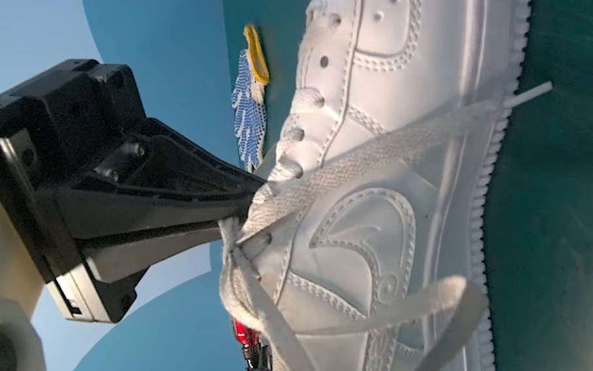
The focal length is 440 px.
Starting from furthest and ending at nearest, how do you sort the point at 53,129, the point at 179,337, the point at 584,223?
the point at 179,337 > the point at 53,129 > the point at 584,223

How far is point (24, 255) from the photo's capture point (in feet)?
0.61

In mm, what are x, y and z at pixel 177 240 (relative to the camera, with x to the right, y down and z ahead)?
(-48, 21, 191)

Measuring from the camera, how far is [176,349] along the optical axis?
0.85 meters

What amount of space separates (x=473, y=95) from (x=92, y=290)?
0.564ft

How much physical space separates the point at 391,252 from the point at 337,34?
0.241ft

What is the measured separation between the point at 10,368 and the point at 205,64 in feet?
2.21

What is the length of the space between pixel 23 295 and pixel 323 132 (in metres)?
0.13

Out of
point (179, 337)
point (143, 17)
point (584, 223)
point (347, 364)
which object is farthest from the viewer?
point (179, 337)

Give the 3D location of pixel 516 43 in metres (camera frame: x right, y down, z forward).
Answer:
(0.079, -0.047, 0.149)

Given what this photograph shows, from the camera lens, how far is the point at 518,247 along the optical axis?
16.6 centimetres

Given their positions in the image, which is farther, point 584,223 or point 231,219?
point 231,219

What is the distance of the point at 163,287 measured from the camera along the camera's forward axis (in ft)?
2.70

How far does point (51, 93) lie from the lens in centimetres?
18.2

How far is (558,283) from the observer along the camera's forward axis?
0.489 ft

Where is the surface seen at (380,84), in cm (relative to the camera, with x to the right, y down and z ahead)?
(2.9, -3.2, 14.6)

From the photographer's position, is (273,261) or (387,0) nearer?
(387,0)

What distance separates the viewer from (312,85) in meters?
0.16

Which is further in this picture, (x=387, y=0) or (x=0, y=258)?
(x=0, y=258)

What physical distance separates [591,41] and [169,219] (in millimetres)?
161

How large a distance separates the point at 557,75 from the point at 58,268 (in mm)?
205

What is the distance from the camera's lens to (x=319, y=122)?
15.8 cm

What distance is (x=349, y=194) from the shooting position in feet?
0.51
